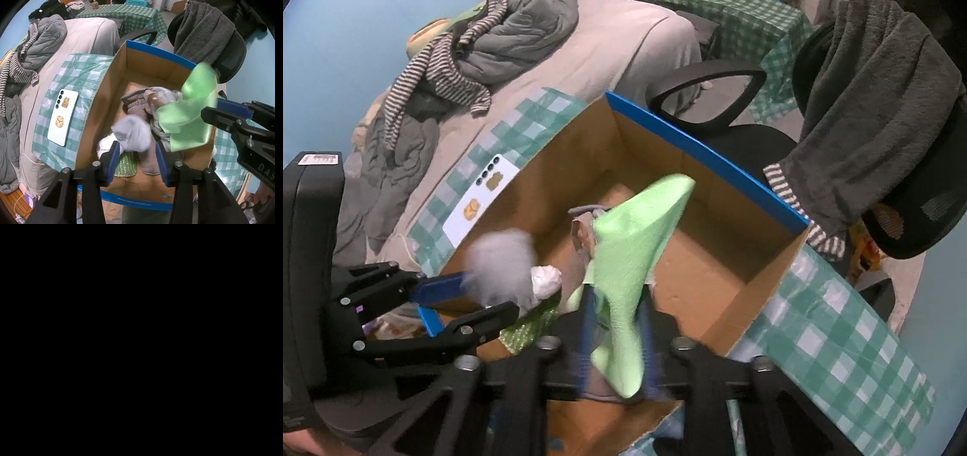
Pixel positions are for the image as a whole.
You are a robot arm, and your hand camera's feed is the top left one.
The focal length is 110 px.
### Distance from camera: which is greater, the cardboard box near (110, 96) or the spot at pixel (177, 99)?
cardboard box near (110, 96)

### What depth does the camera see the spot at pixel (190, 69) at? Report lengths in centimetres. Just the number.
20.4

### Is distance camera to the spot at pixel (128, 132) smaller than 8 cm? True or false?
False

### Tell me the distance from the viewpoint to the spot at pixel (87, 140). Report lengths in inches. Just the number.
6.7

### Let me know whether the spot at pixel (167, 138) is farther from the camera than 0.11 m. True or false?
True

